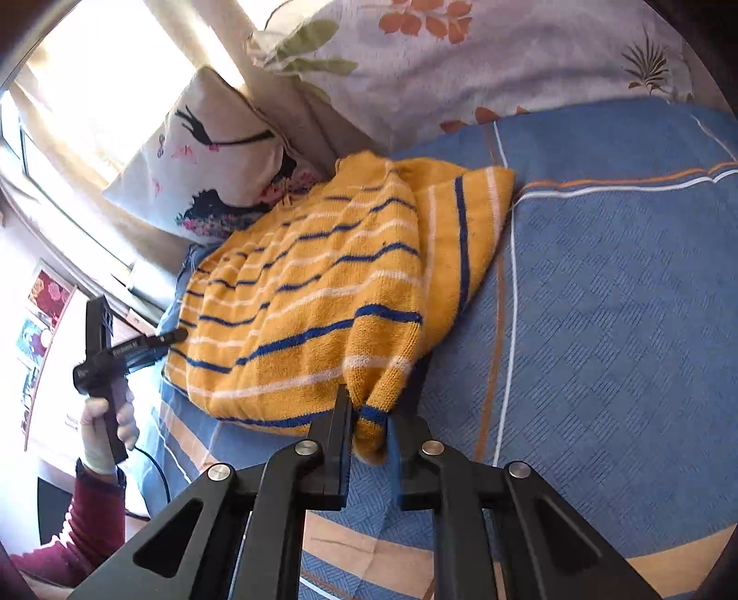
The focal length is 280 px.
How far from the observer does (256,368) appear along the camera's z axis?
0.147 metres

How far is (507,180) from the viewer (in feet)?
0.474

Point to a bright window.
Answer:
(92, 93)

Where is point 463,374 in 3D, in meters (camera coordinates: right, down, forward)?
(0.046, 0.027, 0.124)

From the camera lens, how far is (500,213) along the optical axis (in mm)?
141

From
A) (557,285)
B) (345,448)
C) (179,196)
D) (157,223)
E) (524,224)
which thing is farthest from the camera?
(157,223)

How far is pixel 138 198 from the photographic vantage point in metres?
0.342

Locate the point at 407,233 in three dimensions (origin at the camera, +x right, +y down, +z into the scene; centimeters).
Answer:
(2.2, -4.3, 14.2)

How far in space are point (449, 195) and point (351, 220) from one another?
0.217ft

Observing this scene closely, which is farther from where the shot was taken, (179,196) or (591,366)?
(179,196)

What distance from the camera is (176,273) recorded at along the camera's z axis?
618mm

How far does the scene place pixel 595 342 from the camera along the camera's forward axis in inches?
3.59

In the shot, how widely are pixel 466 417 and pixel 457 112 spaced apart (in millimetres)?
287

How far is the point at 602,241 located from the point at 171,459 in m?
0.426

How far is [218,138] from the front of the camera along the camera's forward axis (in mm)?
261

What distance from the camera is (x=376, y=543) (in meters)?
0.099

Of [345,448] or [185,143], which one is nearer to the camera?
[345,448]

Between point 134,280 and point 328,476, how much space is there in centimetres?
161.6
